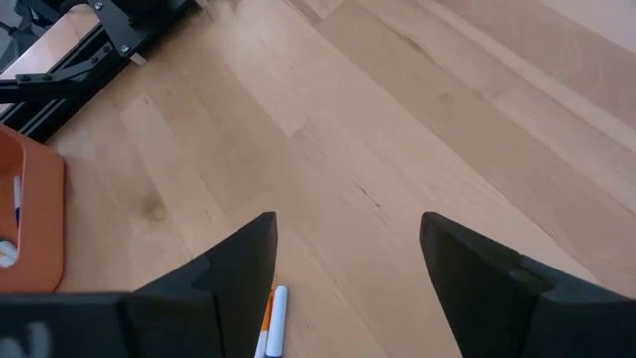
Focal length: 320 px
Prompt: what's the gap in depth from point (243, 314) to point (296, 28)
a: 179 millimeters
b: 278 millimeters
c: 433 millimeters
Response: b

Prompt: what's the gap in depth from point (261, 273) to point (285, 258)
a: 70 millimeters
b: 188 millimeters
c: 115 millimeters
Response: b

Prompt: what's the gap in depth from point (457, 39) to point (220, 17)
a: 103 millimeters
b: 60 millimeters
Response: a

